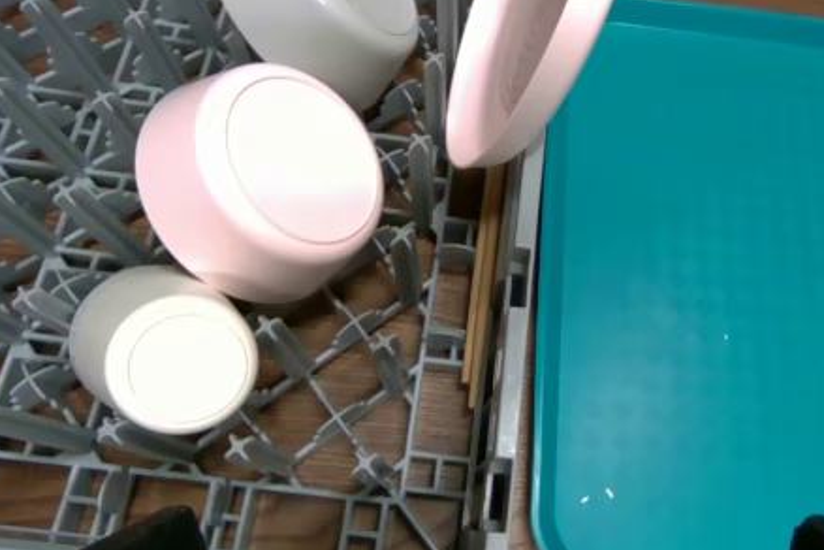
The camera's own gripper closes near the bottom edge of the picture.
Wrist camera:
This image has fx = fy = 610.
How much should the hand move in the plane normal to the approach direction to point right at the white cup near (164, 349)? left by 0.129 m, down by 0.040 m
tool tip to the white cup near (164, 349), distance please 0.192 m
